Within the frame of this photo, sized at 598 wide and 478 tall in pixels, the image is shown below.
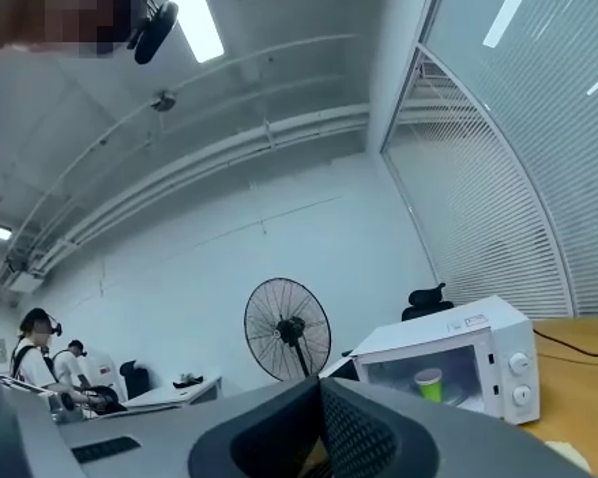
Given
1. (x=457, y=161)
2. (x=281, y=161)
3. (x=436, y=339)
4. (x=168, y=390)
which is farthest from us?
(x=281, y=161)

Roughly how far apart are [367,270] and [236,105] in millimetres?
2518

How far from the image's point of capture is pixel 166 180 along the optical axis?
2175mm

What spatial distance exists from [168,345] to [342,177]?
116.35 inches

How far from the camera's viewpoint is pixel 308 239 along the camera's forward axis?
2.237 meters

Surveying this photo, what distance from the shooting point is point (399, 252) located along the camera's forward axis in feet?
6.576

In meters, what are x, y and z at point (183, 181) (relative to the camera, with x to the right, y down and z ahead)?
(-1.351, -0.697, 2.269)

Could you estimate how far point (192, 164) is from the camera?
2114 millimetres

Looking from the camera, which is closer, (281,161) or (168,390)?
(168,390)

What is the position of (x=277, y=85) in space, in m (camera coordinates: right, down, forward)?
(-0.284, -1.867, 2.253)

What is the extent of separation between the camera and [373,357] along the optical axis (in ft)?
1.521

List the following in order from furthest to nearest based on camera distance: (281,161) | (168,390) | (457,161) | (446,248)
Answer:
(281,161) → (168,390) → (446,248) → (457,161)

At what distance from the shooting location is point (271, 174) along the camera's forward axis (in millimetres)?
2580

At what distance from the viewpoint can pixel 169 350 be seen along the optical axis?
6.805 ft

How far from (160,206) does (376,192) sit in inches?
114.98

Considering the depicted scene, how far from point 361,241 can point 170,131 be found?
8.680ft

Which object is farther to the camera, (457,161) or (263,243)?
(263,243)

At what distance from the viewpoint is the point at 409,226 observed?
6.470ft

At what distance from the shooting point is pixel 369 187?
2.324m

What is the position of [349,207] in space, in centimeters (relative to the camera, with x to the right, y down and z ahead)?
(56.2, -36.2, 228.1)

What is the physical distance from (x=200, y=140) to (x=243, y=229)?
4.463 feet

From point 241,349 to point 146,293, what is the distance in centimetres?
153.9

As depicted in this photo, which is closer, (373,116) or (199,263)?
(373,116)
